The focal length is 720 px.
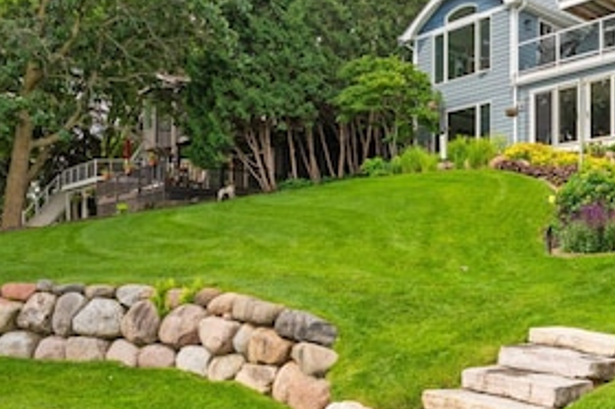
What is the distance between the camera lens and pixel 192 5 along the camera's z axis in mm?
19563

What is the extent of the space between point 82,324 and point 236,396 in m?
2.47

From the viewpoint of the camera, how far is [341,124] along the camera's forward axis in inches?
937

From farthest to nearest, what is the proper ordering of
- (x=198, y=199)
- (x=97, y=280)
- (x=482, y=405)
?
(x=198, y=199) → (x=97, y=280) → (x=482, y=405)

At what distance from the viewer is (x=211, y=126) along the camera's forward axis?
75.8ft

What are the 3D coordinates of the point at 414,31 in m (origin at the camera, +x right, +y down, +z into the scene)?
(3.67, -5.78, 24.70)

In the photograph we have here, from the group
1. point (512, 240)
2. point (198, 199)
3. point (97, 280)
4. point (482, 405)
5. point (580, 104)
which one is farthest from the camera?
point (198, 199)

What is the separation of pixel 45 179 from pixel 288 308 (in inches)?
1287

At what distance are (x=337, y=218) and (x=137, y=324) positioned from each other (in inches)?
250

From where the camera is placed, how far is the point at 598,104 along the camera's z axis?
19.1 meters

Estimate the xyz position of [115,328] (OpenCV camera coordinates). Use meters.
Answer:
(-1.82, 1.24, 7.52)

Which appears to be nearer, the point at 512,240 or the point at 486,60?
the point at 512,240

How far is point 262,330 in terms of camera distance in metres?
6.33

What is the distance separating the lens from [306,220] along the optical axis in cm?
1329

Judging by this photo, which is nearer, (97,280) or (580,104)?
(97,280)

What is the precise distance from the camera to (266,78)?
22.8 metres

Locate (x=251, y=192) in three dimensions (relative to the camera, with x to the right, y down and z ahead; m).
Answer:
(-1.85, -0.37, 27.04)

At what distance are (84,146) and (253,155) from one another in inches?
538

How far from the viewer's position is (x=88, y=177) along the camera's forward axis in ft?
99.5

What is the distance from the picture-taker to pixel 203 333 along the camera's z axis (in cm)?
684

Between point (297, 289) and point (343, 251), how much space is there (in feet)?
11.0

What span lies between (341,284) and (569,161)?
9.34 metres

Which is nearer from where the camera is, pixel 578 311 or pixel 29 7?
pixel 578 311
